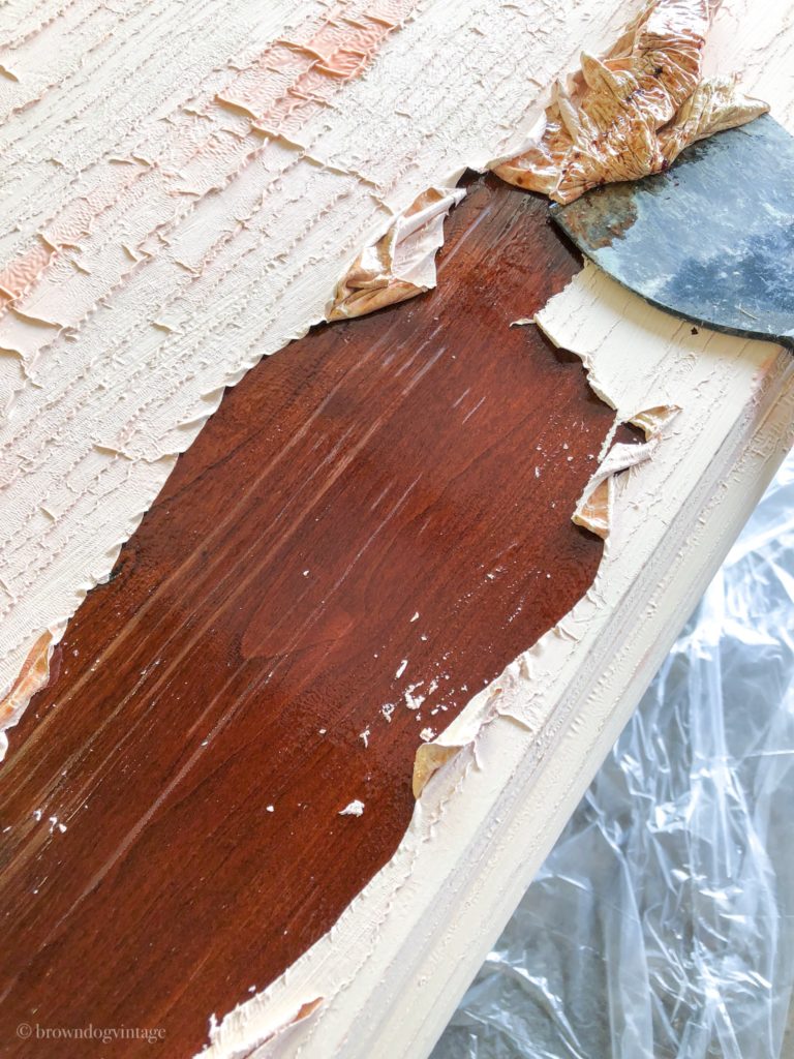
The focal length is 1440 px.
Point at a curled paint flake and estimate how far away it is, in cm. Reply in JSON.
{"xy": [397, 259], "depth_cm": 39.5}
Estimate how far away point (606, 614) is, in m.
0.35
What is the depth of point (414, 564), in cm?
35.7
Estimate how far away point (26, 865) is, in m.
0.33
